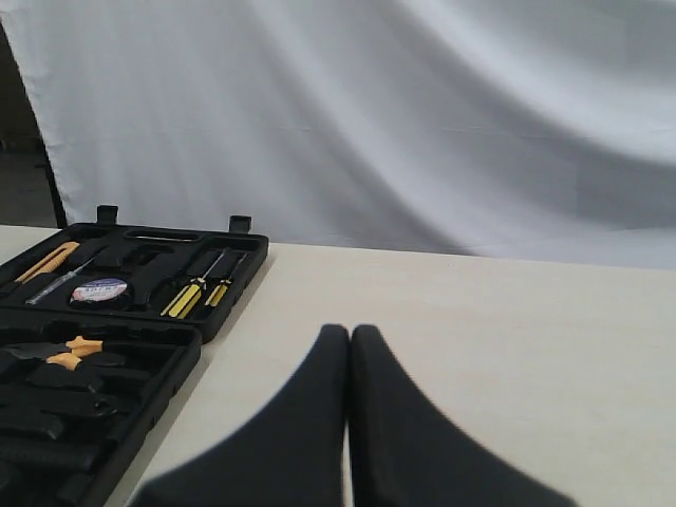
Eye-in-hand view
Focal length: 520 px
Give an estimate of the distance between the spot at pixel column 240, row 135 and the spot at pixel column 126, row 135. In centimeters, please. Leave out the unit. 27
Please tell me the depth of the spot at pixel column 126, row 135 as seen from the camera. In centimeters, please. Leave out the unit. 122
Camera-wise, the spot at pixel column 260, row 246 or the spot at pixel column 19, row 185, which is closer? spot at pixel column 260, row 246
How far away from the viewer does the spot at pixel column 447, row 82 sit? In centimeters, please. Leave out the unit. 110
What's the range from the camera to the spot at pixel column 339, row 108? In centimeters, please. Leave out the unit. 115
